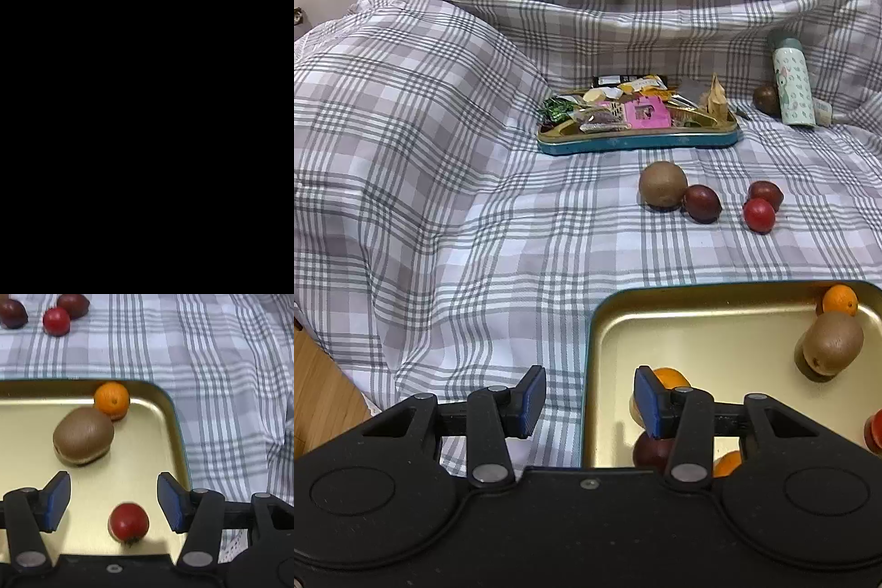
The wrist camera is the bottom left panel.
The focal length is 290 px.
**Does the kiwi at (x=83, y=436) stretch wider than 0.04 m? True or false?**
True

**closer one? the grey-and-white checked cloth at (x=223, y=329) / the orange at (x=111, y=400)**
The orange

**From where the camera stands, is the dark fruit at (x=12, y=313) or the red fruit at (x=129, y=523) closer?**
The red fruit

